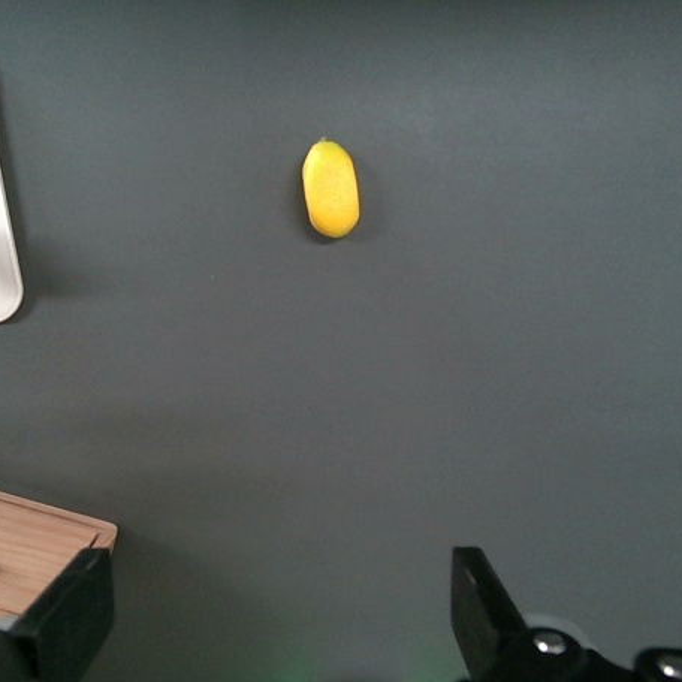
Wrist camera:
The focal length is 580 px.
<question>Let's figure out how wide the lemon near x=329, y=180 is. No need to be exact. Answer in a sentence.</question>
<answer>The real width of the lemon near x=329, y=180 is roughly 0.05 m.</answer>
<question>What is the length of the lemon near x=329, y=180 at its widest or tallest, whichever is longer? No need to be exact. Answer in a sentence.</question>
<answer>Tip to tip, the lemon near x=329, y=180 measures about 0.08 m.</answer>
<question>How far does the lemon near x=329, y=180 lie from the point of view of this shot? No need to be exact. Answer in a sentence.</question>
<answer>Seen from the camera, the lemon near x=329, y=180 lies at a depth of 0.50 m.</answer>
